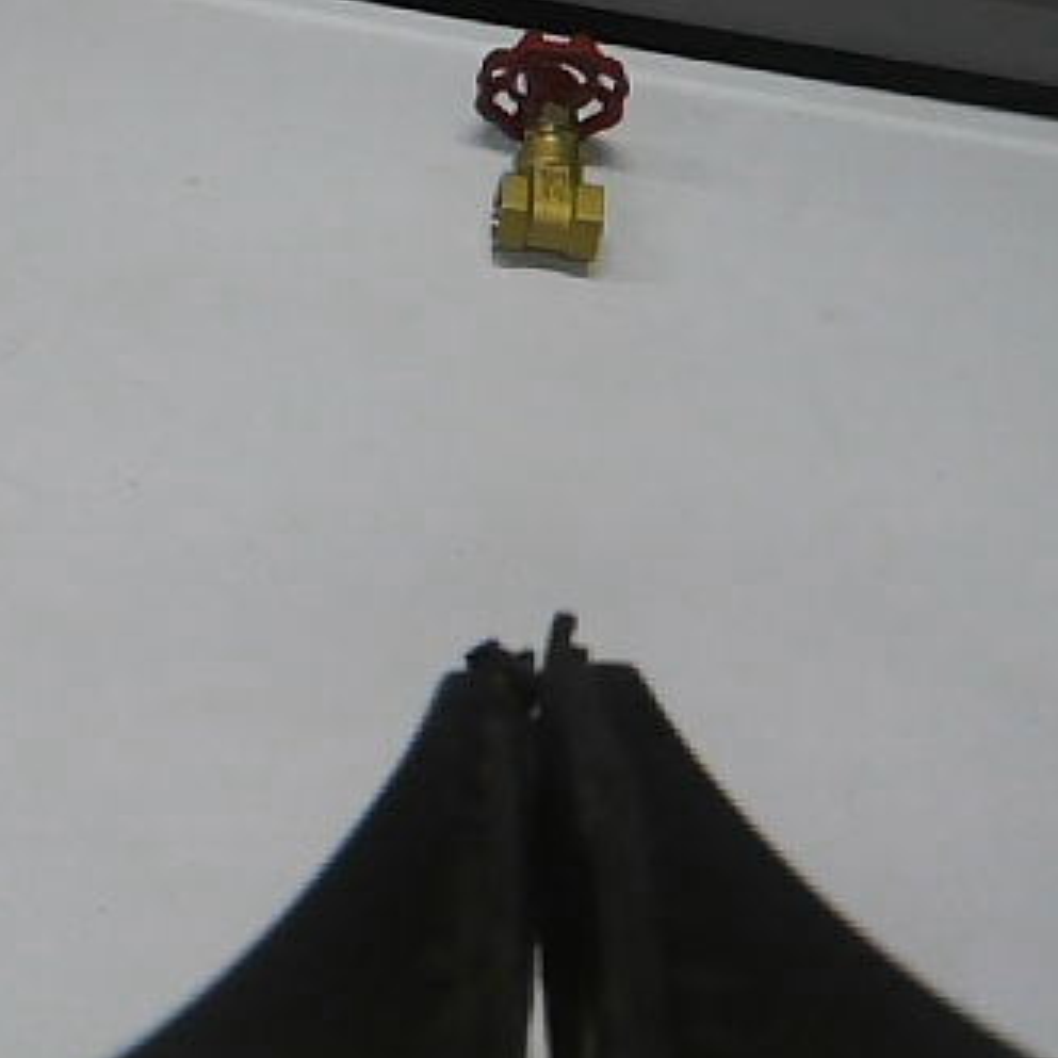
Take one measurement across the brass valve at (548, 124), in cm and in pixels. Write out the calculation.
Physical size ≈ 7.5 cm
Endpoints: (529, 256), (561, 35)
Size in the image = sqrt((561 - 529)^2 + (256 - 35)^2) = 223 px
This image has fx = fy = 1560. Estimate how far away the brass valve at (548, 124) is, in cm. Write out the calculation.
Depth = focal length * physical size / size in the image = 1560 * 7.5 / 223 = 52.5 cm
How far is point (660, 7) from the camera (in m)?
0.591
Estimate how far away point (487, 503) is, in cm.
43.8
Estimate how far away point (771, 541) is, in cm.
44.9
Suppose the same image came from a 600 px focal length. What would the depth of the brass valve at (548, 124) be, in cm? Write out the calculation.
Depth = focal length * physical size / size in the image = 600 * 7.5 / 223 = 20.2 cm
